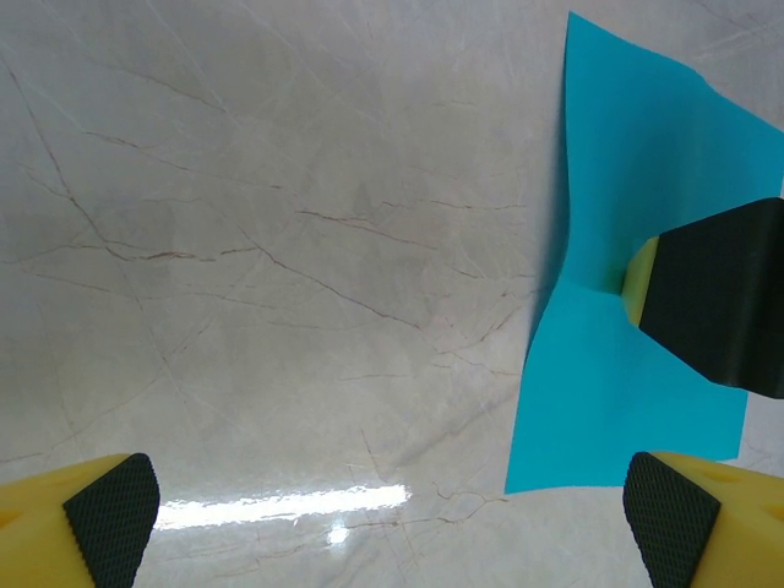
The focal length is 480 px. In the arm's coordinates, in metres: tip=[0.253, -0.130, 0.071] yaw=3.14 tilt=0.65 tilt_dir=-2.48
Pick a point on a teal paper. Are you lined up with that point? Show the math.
Teal paper: pixel (665, 156)
Spot straight below the gripper: (288, 405)
Gap right in the picture ≈ 0.179 m
Gap up in the picture ≈ 0.088 m
Picture right, in the arm's axes = (cos(yaw), sin(yaw)) = (cos(3.14), sin(3.14)) = (-1.000, 0.002)
Picture up, in the arm's axes = (-sin(yaw), cos(yaw)) = (-0.002, -1.000)
Move = gap right · picture right + gap up · picture up = 0.179 · (-1.000, 0.002) + 0.088 · (-0.002, -1.000) = (-0.179, -0.088) m
New position = tip + move = (0.253, -0.130) + (-0.179, -0.088) = (0.074, -0.218) m
Distance to move = √((-0.179)² + (-0.088)²) = 0.199 m
Lined up (within 0.02 m)? 0.199 ≥ 0.02, so no
